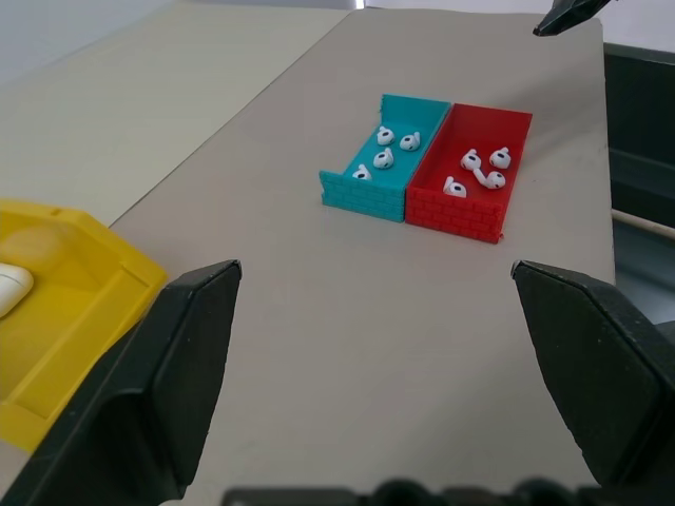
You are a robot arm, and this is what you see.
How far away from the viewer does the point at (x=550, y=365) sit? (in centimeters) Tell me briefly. Close to 8.6 centimeters.
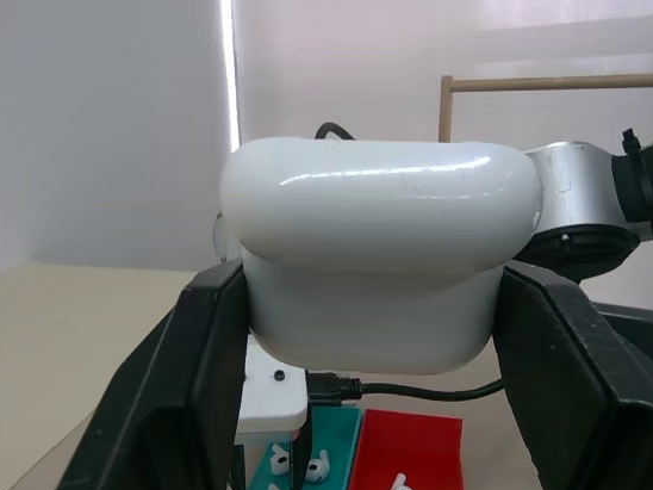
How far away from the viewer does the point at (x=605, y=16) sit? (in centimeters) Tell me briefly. Close to 87.0 centimeters.
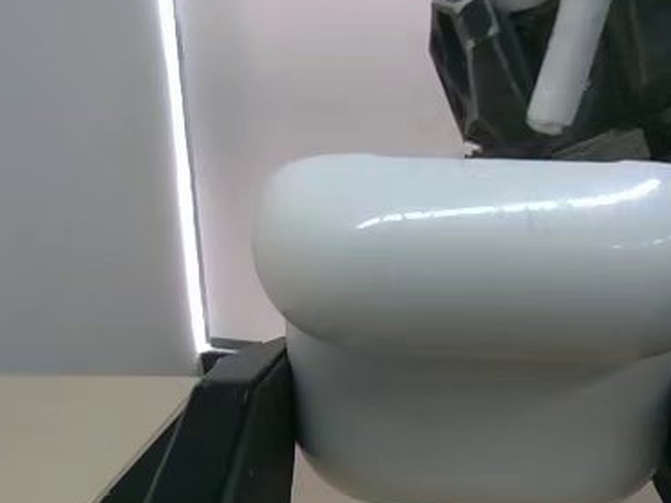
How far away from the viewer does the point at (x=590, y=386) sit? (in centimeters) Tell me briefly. Close to 8.0 centimeters.
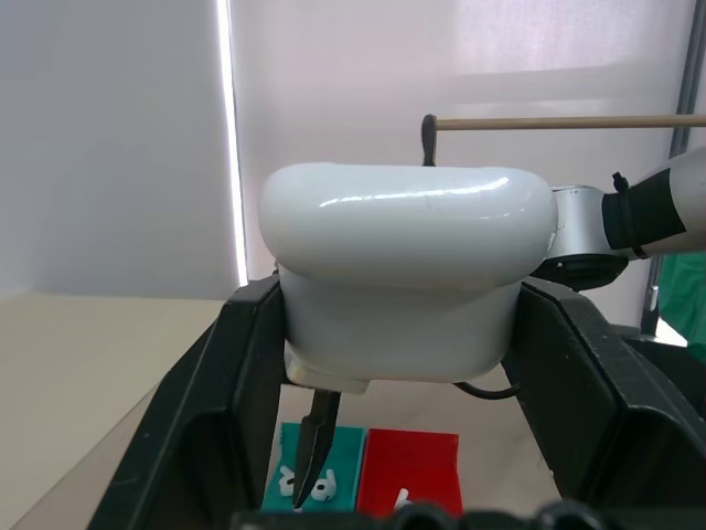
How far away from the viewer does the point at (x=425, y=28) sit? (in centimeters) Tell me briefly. Close to 91.3 centimeters.
